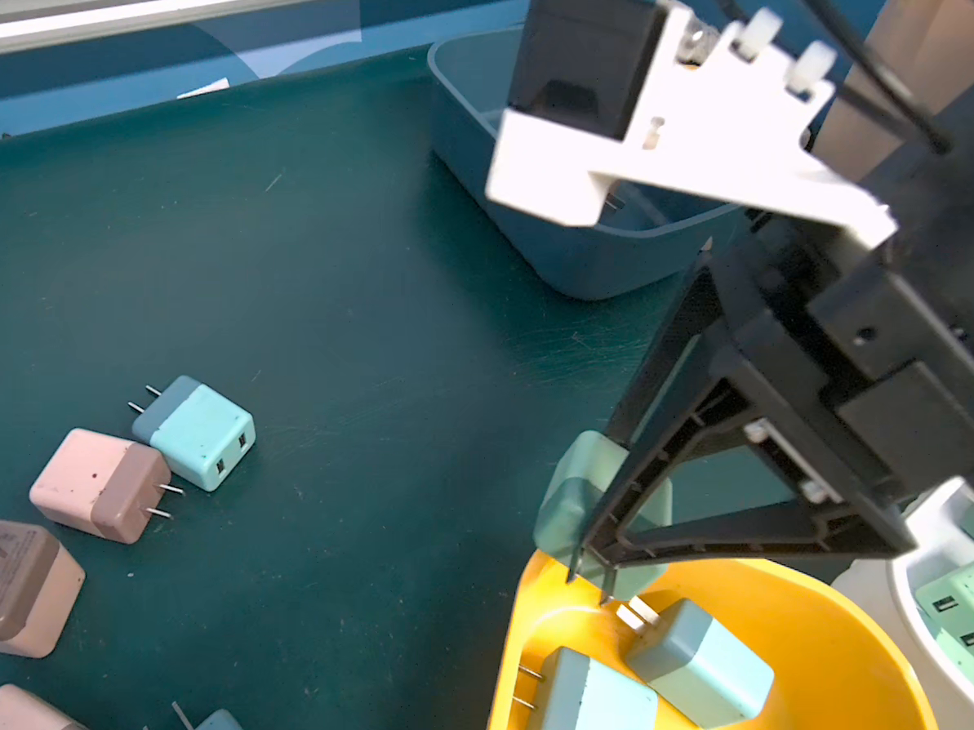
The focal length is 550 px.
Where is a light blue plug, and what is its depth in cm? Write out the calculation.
Pixel: (189, 424)
Endpoints: (157, 395), (235, 464)
Size in pixels = √((235 - 157)² + (464 - 395)²) = 104 px
Real size ≈ 4.9 cm
Distance from the camera = focal length · real size / size in pixels = 550 · 4.9 / 104 = 25.9 cm
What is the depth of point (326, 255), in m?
0.37
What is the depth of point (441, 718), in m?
0.24
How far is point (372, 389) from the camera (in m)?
0.32
